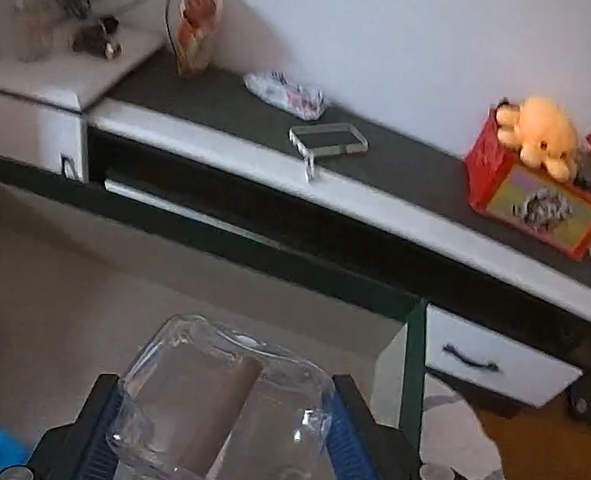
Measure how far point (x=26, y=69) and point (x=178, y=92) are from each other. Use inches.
13.4in or so.
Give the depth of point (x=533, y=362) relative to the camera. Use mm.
About 970mm from the camera.
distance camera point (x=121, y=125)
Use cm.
Close to 85.2cm.
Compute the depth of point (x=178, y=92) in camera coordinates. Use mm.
It's about 975mm away.
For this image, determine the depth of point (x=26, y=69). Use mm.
I'd estimate 855mm.
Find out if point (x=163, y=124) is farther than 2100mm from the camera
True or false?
false
